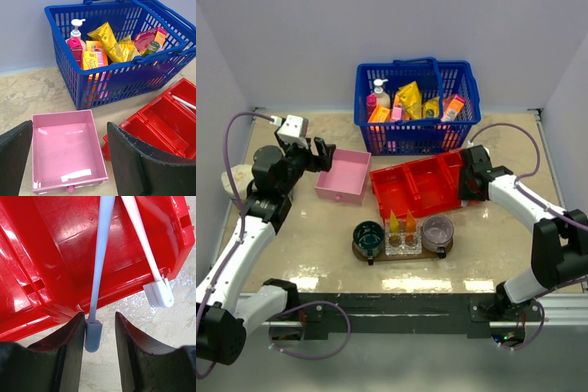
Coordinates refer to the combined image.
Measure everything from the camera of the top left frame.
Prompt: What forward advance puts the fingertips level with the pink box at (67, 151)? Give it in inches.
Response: 3.6in

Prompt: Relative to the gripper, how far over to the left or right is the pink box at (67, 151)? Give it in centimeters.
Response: left: 1.8cm

